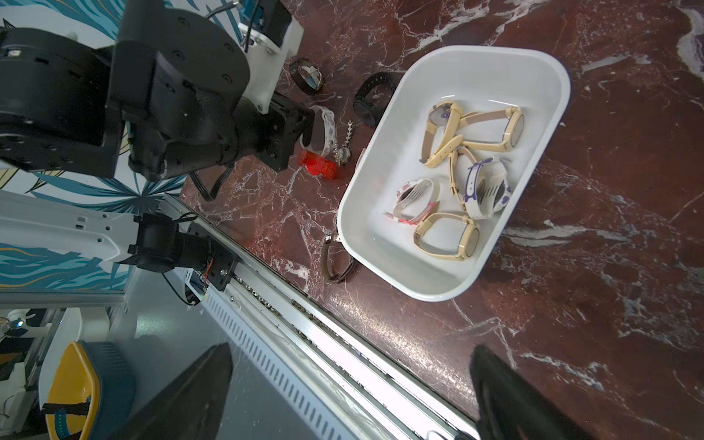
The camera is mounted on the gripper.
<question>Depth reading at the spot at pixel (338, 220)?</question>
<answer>299 millimeters</answer>
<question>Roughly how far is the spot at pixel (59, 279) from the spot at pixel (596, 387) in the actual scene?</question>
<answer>979 millimeters</answer>
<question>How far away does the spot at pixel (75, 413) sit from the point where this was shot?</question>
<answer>552 millimeters</answer>
